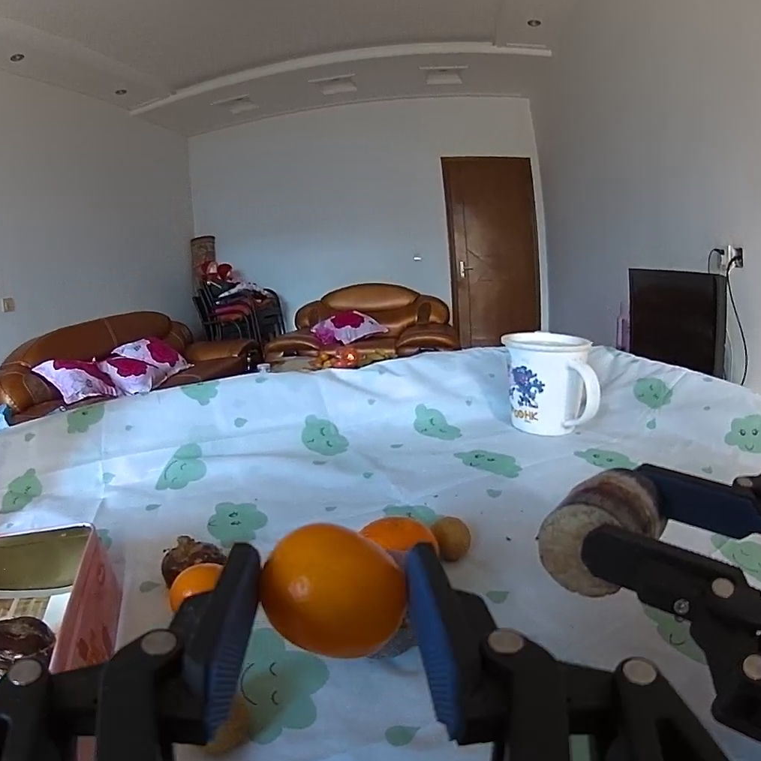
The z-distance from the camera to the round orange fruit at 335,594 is 105 mm.
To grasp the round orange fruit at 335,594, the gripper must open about 37 mm.
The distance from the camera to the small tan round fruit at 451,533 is 258 mm.
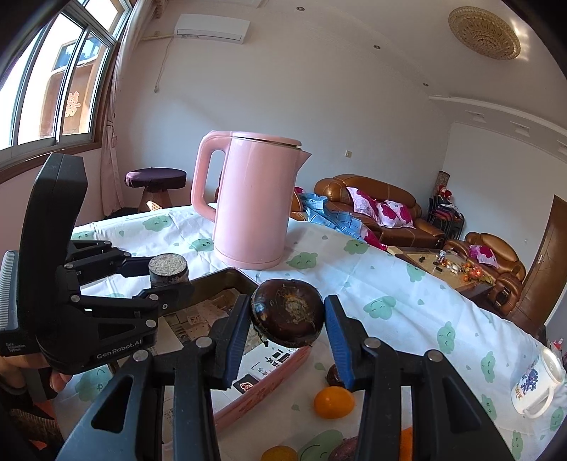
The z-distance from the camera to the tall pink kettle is 315 mm.
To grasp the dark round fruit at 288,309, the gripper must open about 38 mm.
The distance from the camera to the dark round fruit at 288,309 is 107 mm.
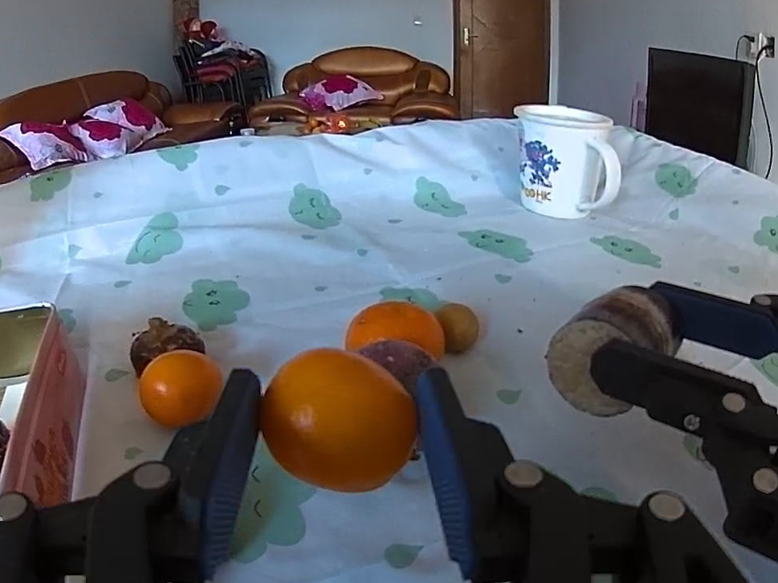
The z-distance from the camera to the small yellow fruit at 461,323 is 249 mm.
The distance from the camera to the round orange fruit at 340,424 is 105 mm.
